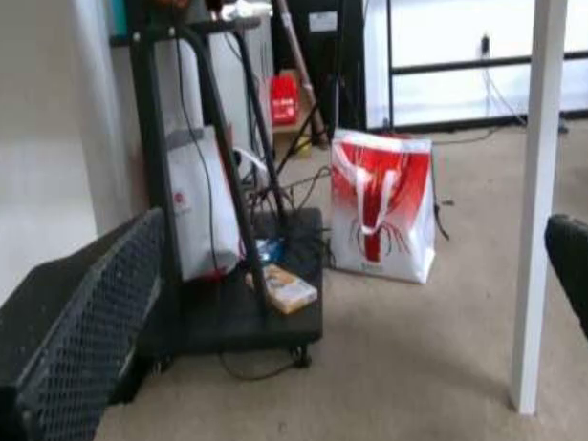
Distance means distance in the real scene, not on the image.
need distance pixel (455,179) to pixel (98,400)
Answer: around 215 cm
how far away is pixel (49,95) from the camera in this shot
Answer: around 87 cm
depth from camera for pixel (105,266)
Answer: around 9 cm
